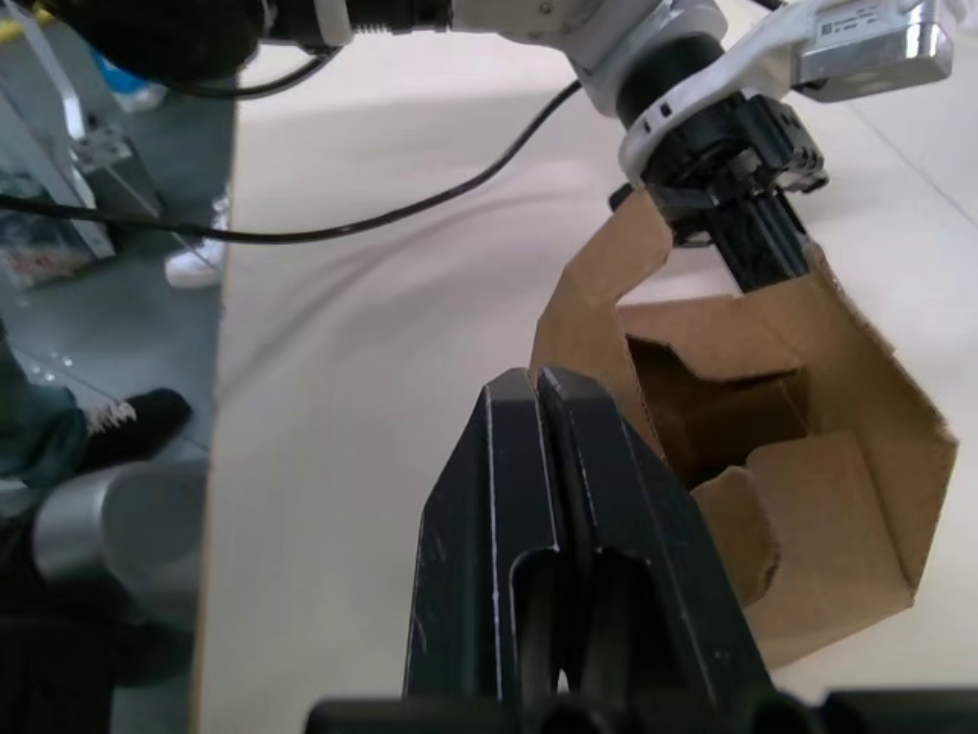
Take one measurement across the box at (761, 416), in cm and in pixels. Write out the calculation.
Physical size ≈ 11.2 cm
Opposite edges: (608, 223), (910, 604)
Apparent size = sqrt((910 - 608)^2 + (604 - 223)^2) = 486 px
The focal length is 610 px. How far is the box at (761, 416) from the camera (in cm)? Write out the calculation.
Depth = focal length * physical size / apparent size = 610 * 11.2 / 486 = 14.1 cm
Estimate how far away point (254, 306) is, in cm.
27.4
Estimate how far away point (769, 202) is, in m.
0.22
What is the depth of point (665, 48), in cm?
23.7
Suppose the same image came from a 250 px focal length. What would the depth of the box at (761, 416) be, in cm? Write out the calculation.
Depth = focal length * physical size / apparent size = 250 * 11.2 / 486 = 5.8 cm
